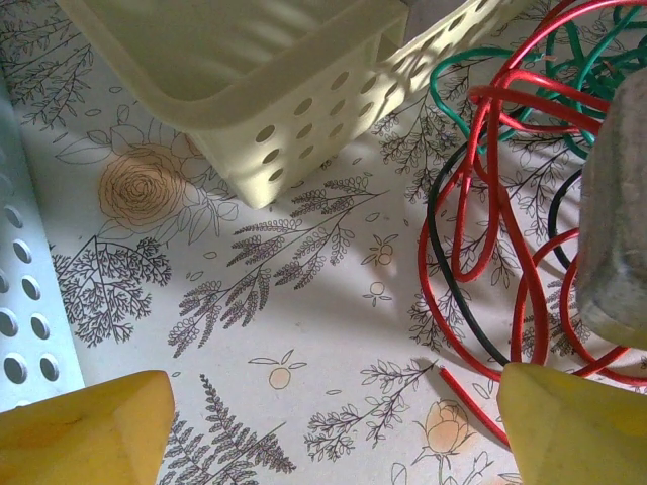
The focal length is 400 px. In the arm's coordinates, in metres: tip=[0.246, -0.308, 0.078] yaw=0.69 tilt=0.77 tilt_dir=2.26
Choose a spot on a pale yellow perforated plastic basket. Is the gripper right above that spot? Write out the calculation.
Pale yellow perforated plastic basket: at (273, 83)
Where the gripper would land: (333, 381)
Gap right in the picture ≈ -0.013 m
Gap up in the picture ≈ 0.068 m
Picture right, in the arm's axes = (cos(yaw), sin(yaw)) = (cos(0.69), sin(0.69)) = (0.771, 0.637)
Picture up, in the arm's axes = (-sin(yaw), cos(yaw)) = (-0.637, 0.771)
Move = gap right × picture right + gap up × picture up = -0.013 × (0.771, 0.637) + 0.068 × (-0.637, 0.771) = (-0.053, 0.044) m
New position = tip + move = (0.246, -0.308) + (-0.053, 0.044) = (0.193, -0.264) m
Distance to move = √((-0.053)² + 0.044²) = 0.069 m
Lined up (within 0.02 m)? 0.069 ≥ 0.02, so no
